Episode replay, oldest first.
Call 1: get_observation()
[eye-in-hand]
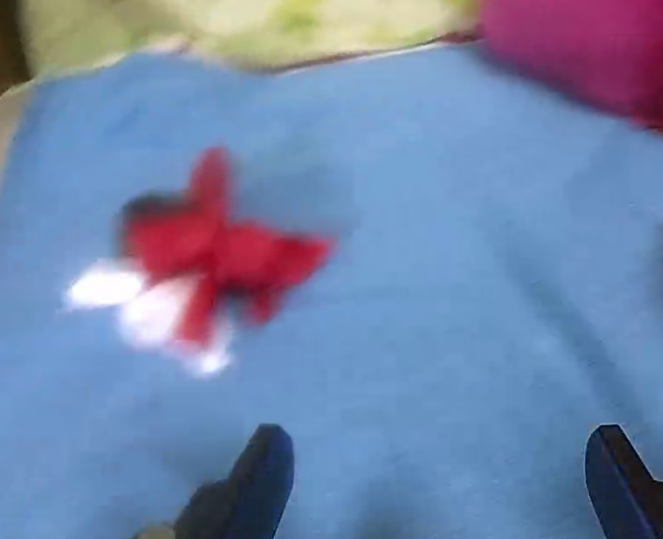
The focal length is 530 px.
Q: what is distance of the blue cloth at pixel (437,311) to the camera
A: Approximately 32.0 cm
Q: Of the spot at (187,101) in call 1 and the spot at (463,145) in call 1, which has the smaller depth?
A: The spot at (463,145) in call 1
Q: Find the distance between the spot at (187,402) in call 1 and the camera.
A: Approximately 30.4 cm
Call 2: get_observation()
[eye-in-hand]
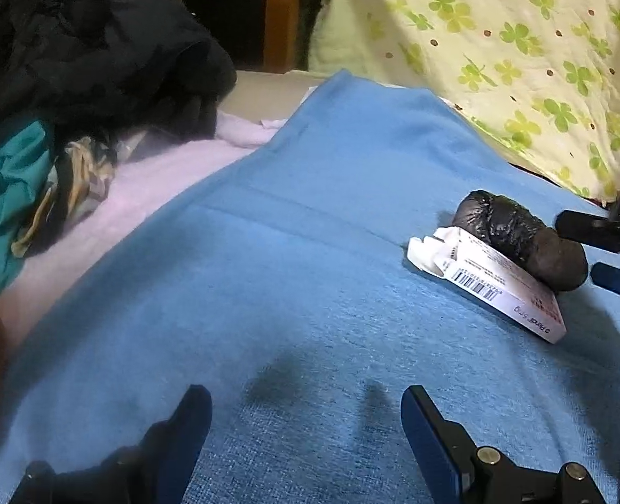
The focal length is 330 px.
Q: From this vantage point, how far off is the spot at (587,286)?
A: Approximately 22.6 cm
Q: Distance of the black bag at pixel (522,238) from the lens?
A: Approximately 20.6 cm
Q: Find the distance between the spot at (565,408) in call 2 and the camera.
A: Approximately 12.8 cm
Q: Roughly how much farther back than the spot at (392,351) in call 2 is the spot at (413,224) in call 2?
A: Approximately 10.8 cm
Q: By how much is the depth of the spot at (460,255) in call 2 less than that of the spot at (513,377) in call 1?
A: 9.0 cm
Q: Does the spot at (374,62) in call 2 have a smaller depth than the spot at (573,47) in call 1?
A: No
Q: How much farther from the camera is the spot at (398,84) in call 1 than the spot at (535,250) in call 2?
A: 43.5 cm
